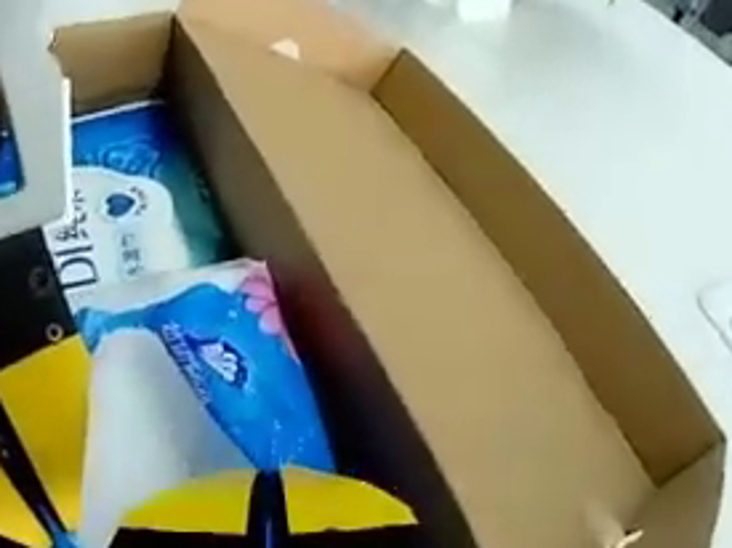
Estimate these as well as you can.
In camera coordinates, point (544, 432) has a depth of 7.3 in.
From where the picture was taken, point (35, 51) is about 3.3 in away.
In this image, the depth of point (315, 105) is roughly 10.7 in.
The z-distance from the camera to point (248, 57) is 10.3 in.
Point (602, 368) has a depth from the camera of 9.9 in.
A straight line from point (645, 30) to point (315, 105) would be 27.9 in long.
